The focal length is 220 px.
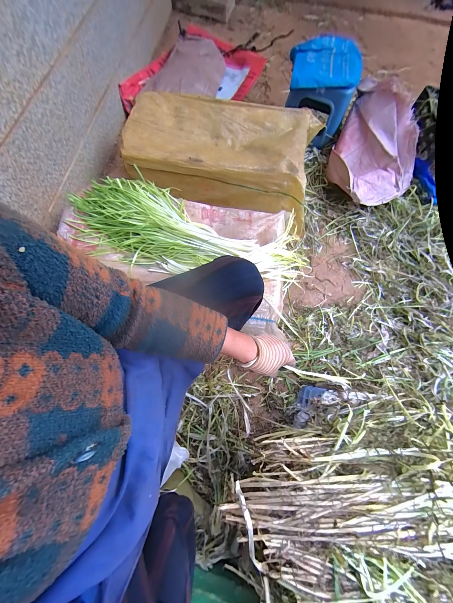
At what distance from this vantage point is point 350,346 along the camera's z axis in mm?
790

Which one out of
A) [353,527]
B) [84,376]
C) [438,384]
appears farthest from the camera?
[438,384]

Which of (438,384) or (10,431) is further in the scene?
(438,384)

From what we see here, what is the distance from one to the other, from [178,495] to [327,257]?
96.6cm

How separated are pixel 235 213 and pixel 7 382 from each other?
69.9cm

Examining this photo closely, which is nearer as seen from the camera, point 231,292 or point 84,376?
point 84,376

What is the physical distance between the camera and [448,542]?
397mm

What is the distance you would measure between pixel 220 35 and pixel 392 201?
1.755 m

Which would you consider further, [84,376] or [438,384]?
[438,384]

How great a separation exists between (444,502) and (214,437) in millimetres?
518

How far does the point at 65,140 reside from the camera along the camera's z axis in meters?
0.729

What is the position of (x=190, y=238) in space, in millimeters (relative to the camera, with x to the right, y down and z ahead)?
(-108, -187, 643)

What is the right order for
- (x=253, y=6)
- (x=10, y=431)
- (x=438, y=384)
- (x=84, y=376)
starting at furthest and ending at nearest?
(x=253, y=6) → (x=438, y=384) → (x=84, y=376) → (x=10, y=431)

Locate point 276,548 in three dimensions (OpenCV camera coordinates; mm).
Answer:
(92, 452, 396)

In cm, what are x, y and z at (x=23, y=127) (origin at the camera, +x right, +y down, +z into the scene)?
(-54.8, -47.2, 58.6)

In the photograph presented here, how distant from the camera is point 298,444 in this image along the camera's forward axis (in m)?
0.471

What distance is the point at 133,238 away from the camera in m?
0.645

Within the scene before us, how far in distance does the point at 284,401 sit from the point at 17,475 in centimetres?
71.1

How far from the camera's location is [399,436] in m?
0.461

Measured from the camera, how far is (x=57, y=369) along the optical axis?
198mm

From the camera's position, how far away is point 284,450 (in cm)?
46.3

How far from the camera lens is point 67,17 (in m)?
0.672

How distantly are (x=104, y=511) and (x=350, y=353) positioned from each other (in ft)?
2.593
